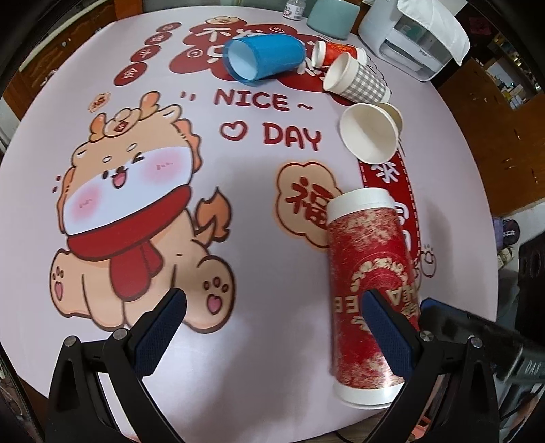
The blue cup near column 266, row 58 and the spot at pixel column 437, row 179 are 0.341 meters apart.
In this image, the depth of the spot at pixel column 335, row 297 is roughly 0.163 meters.
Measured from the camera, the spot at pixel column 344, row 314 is 0.149 meters away.
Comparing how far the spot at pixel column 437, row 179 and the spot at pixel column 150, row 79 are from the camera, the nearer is the spot at pixel column 150, row 79.
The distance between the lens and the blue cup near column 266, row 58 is 0.190 meters.
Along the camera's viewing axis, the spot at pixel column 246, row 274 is 0.175 meters out.
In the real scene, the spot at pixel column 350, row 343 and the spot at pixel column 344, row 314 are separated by 0.025 meters, point to point.
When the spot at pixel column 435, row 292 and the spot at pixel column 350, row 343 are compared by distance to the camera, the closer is the spot at pixel column 350, row 343.
